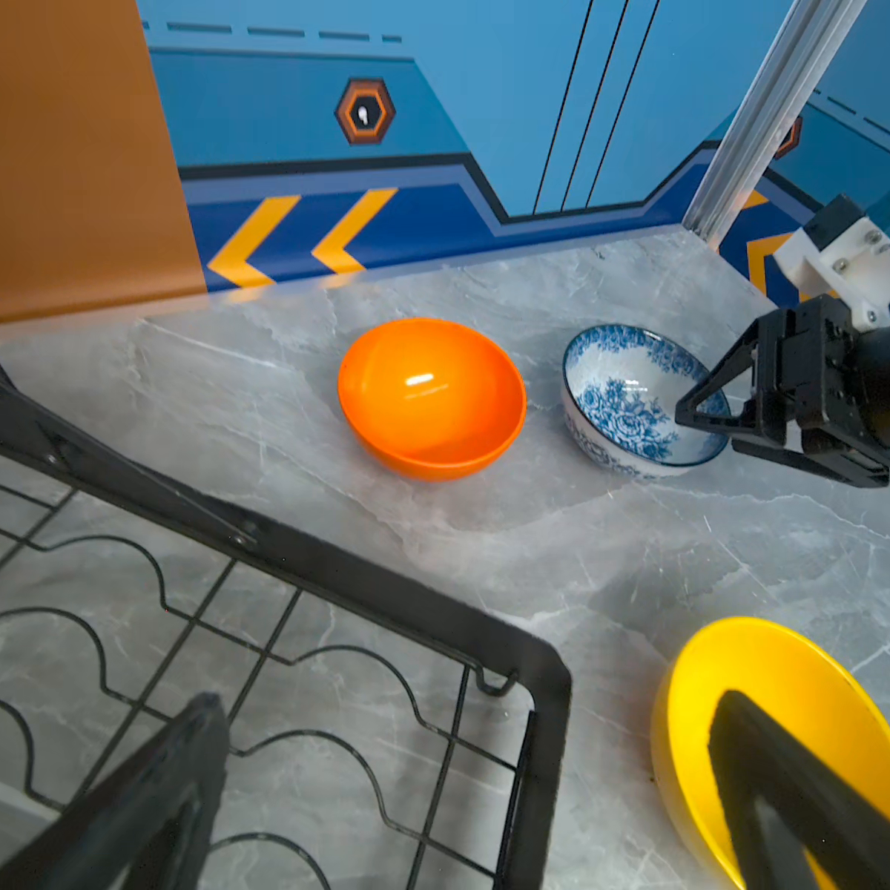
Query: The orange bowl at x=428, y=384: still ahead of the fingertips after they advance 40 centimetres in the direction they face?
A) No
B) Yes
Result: A) No
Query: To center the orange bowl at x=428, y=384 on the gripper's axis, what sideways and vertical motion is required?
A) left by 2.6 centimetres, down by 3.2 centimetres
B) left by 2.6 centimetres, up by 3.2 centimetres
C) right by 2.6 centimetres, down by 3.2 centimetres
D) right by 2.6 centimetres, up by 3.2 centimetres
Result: A) left by 2.6 centimetres, down by 3.2 centimetres
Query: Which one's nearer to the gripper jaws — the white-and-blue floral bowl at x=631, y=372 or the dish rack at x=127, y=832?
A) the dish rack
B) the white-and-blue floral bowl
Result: A) the dish rack
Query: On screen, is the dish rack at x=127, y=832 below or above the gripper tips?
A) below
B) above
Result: A) below
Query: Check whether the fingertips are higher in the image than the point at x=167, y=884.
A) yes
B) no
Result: A) yes
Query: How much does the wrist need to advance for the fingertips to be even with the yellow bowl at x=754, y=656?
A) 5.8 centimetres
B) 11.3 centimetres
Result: B) 11.3 centimetres
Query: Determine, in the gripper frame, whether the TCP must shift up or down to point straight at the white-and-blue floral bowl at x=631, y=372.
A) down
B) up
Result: A) down
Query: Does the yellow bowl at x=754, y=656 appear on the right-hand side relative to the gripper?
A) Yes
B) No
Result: A) Yes
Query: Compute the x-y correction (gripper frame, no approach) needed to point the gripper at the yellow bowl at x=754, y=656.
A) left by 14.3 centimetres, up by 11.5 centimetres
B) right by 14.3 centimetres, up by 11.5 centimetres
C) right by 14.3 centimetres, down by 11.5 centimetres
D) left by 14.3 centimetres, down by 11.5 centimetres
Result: C) right by 14.3 centimetres, down by 11.5 centimetres
